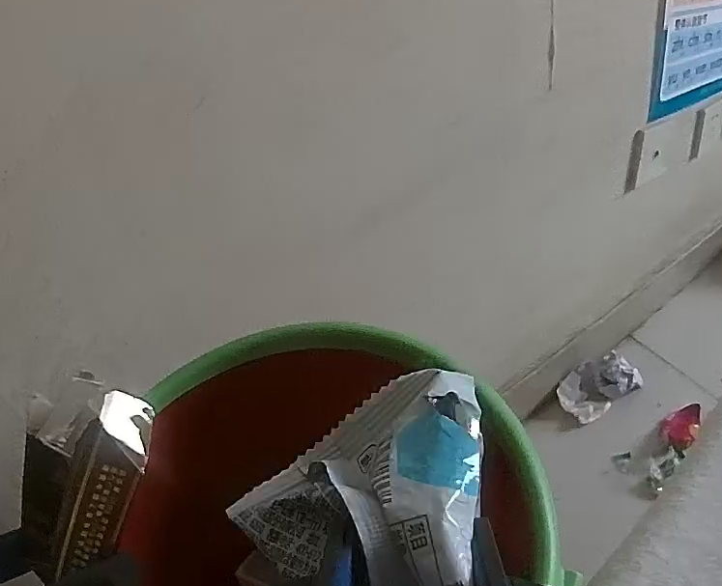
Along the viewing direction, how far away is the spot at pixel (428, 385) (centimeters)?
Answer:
about 13 centimeters
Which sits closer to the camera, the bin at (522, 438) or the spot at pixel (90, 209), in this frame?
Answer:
the bin at (522, 438)
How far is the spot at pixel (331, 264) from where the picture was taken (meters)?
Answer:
about 0.47 meters
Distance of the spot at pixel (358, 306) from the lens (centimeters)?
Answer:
about 51 centimeters
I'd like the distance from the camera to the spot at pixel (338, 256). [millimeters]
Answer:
about 469 millimeters
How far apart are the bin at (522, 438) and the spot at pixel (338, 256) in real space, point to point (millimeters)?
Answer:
about 255 millimeters
